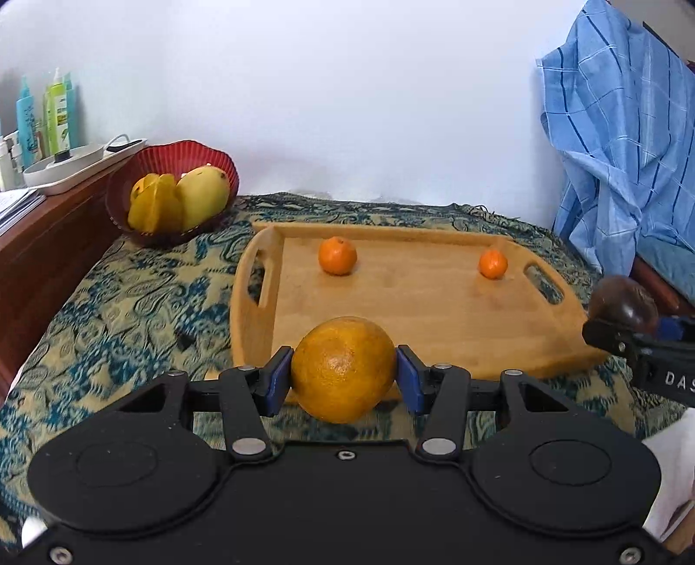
Along the camera's viewing axis, the patterned cloth seen at (119, 332) is 9.9 inches out.
The z-distance from the camera to the tangerine seen at (336, 252) is 13.2 inches.
Out of the red basket and the wooden tray, closest to the camera is the wooden tray.
From the image, the width of the tangerine seen at (336, 252) is estimated at 1.6 inches.
